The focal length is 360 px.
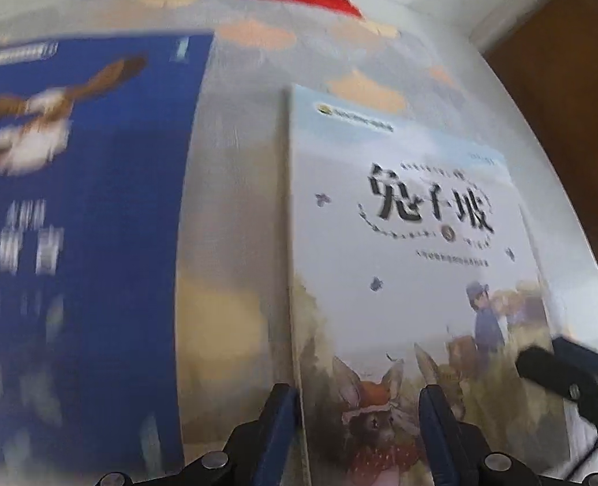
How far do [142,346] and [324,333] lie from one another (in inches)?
2.80

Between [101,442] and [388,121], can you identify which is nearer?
[101,442]

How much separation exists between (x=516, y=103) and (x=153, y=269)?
0.51m

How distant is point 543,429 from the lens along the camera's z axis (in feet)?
0.49

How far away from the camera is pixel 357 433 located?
123 millimetres

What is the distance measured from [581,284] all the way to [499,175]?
0.452ft

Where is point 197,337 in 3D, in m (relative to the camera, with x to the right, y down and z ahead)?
(-0.038, 0.033, 0.124)

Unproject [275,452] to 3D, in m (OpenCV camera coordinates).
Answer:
(-0.008, 0.053, 0.080)

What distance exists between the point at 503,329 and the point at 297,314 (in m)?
0.12

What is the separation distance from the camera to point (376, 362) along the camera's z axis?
0.14m

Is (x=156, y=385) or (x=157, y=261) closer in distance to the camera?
(x=156, y=385)

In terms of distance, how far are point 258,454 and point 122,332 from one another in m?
0.07

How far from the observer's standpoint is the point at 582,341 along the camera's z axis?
8.56 inches

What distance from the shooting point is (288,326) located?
0.14m

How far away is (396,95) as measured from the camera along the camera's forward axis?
244 millimetres

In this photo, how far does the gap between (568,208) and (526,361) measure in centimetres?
25.9

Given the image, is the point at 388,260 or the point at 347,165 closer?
the point at 388,260

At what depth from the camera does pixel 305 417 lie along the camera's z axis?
0.396ft

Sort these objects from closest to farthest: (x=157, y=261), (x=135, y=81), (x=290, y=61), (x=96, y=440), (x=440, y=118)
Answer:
(x=96, y=440) → (x=157, y=261) → (x=135, y=81) → (x=290, y=61) → (x=440, y=118)

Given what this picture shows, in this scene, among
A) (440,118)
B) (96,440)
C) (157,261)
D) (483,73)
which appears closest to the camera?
(96,440)

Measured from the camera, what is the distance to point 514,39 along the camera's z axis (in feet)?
1.32

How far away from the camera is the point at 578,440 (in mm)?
157

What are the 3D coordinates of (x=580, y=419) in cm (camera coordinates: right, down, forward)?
(19.3, 11.7, 16.5)
